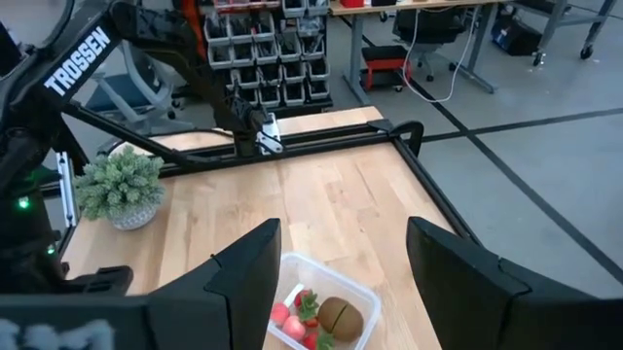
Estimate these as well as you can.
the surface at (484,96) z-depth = 2.74 m
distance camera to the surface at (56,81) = 0.31 m
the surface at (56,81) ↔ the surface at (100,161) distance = 0.28 m
